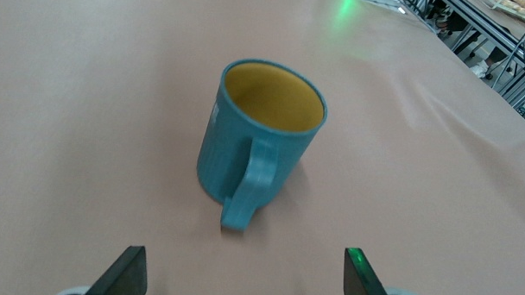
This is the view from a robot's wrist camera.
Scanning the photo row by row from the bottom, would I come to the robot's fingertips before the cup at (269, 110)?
yes
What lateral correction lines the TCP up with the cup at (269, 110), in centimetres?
right: 1.2 cm
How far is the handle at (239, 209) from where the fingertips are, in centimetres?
about 6.4 cm
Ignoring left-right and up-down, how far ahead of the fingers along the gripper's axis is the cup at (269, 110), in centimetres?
about 13.2 cm
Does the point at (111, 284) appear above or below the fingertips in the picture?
below
